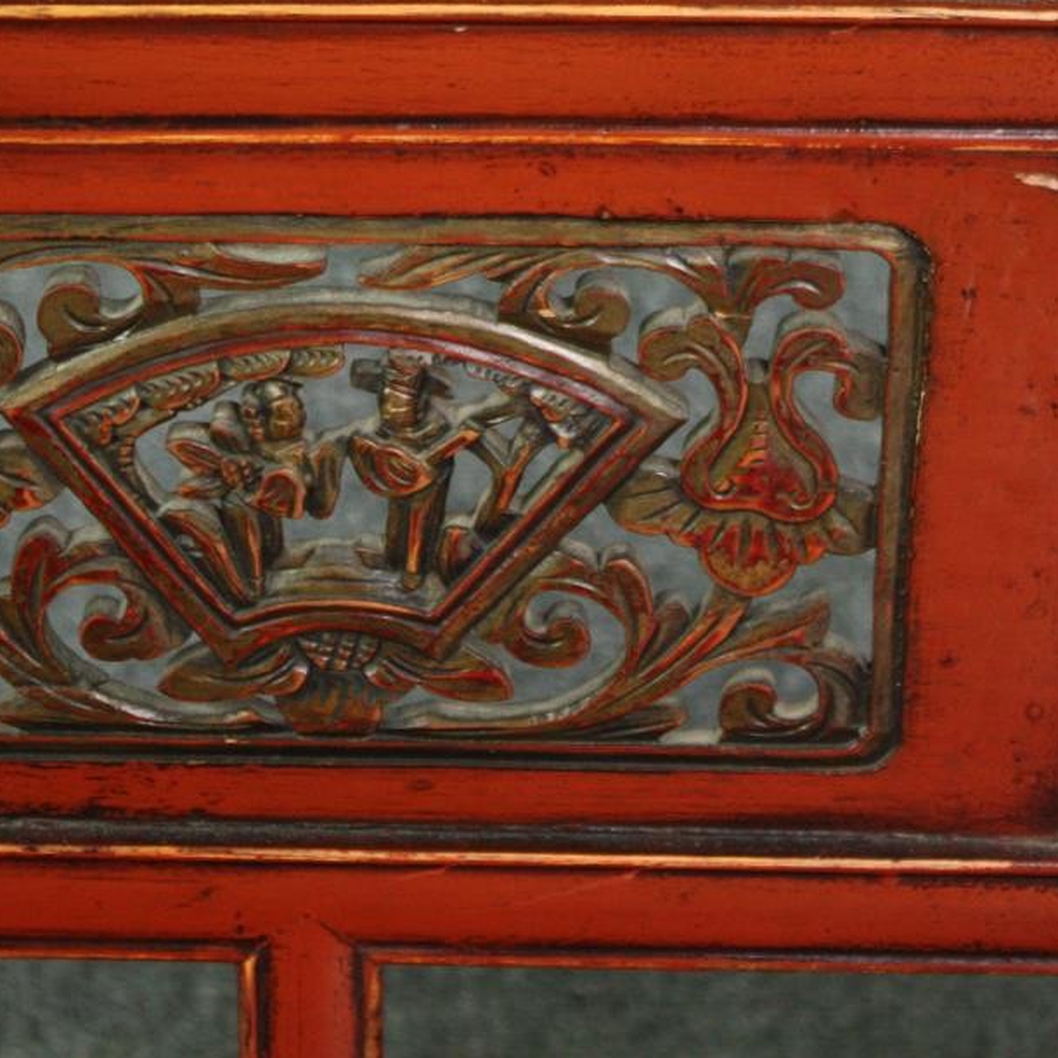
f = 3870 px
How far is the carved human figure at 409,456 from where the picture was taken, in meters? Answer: The range from the camera to the carved human figure at 409,456 is 0.931 m.
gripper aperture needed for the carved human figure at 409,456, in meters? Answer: The carved human figure at 409,456 measures 0.030 m across.
